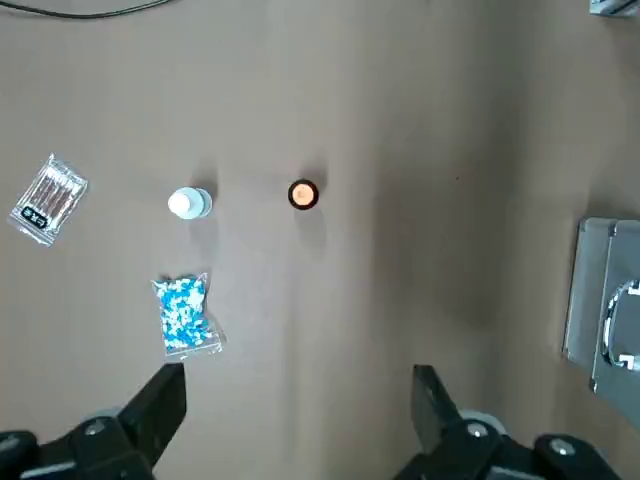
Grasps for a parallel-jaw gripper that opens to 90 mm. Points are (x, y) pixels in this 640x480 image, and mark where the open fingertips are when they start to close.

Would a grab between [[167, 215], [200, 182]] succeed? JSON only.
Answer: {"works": true}

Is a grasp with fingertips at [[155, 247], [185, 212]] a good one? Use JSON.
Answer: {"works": false, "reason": "finger_hits_object"}

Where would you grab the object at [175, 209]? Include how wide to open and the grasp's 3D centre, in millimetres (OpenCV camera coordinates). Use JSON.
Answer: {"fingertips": [[186, 181], [189, 224]], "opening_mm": 62, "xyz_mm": [-190, -60, 551]}

